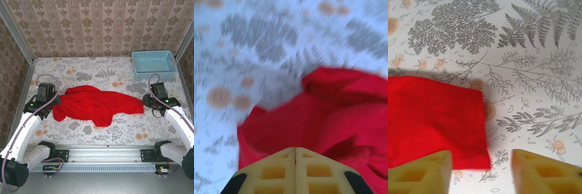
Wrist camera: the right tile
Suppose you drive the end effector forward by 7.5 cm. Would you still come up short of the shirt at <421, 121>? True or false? True
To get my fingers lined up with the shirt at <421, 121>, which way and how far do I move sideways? Probably 7.4 cm to the left.
